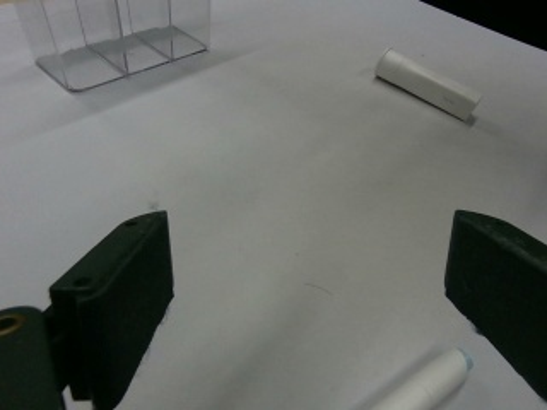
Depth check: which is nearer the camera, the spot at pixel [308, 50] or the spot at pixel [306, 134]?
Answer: I'd say the spot at pixel [306, 134].
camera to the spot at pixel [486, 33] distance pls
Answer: Its depth is about 17.8 inches.
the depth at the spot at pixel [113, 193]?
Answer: The depth is 8.0 inches.
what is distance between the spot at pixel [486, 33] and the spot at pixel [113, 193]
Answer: Around 18.9 inches, point to point.
